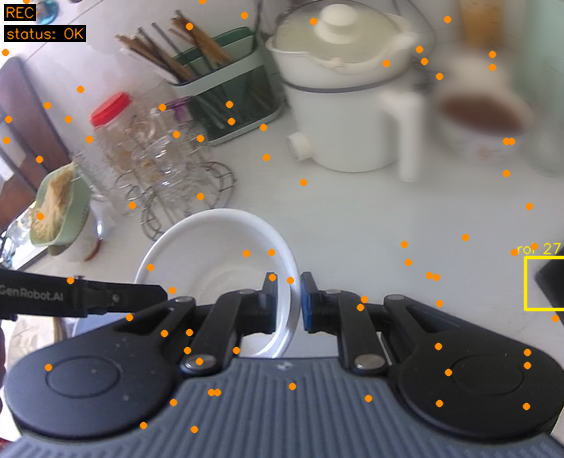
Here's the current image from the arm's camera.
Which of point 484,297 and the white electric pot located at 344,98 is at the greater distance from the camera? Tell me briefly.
The white electric pot located at 344,98, by depth.
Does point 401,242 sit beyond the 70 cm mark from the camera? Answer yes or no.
no
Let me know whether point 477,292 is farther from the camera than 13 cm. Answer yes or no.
yes
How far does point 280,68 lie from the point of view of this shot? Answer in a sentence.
That's 30 cm.
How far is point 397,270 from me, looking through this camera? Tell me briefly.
Maybe 28 cm.
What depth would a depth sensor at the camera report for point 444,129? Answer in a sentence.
It's 31 cm away.
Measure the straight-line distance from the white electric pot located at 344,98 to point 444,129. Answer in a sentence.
It's about 15 cm.
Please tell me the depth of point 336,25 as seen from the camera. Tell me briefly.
Somewhere near 26 cm.
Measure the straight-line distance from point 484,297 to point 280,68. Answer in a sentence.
It's about 34 cm.
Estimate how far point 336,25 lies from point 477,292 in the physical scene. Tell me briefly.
roughly 33 cm
